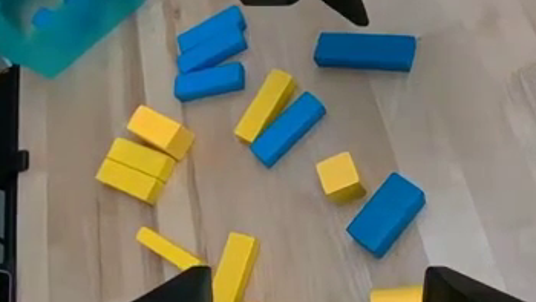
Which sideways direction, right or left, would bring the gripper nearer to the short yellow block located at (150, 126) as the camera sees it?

left

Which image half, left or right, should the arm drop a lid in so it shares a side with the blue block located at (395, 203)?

right

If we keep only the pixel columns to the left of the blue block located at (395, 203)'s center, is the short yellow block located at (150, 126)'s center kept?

yes

